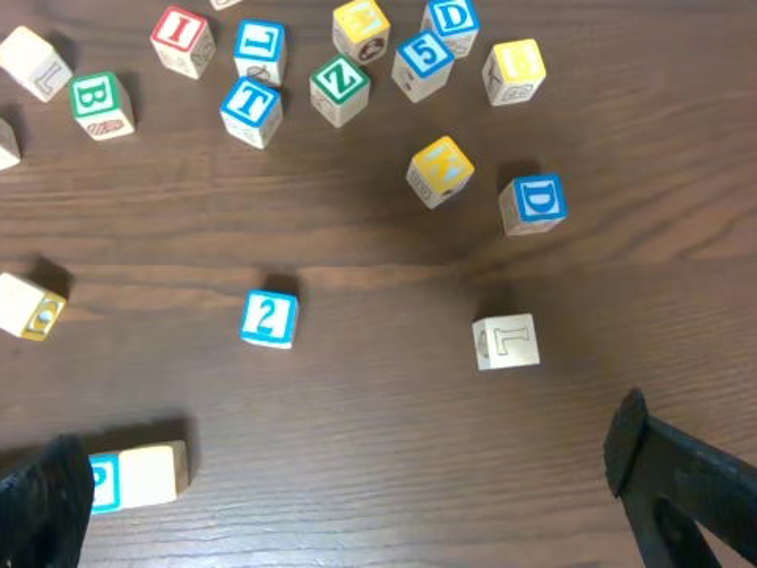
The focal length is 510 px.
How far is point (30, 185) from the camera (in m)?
0.351
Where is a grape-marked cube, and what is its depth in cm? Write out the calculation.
Pixel: (251, 109)
Opposite edges: (239, 138), (265, 86)
Size in the image = √((265 − 239)² + (138 − 86)²) = 58 px
Actual size ≈ 3.8 cm
Distance = focal length × actual size / size in the image = 510 × 3.8 / 58 = 33.4 cm
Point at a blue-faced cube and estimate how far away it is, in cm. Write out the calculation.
Pixel: (423, 63)
Opposite edges: (399, 84), (445, 45)
Size in the image = √((445 − 399)² + (84 − 45)²) = 60 px
Actual size ≈ 3.9 cm
Distance = focal length × actual size / size in the image = 510 × 3.9 / 60 = 33.1 cm
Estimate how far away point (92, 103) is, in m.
0.331
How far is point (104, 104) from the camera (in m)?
0.331
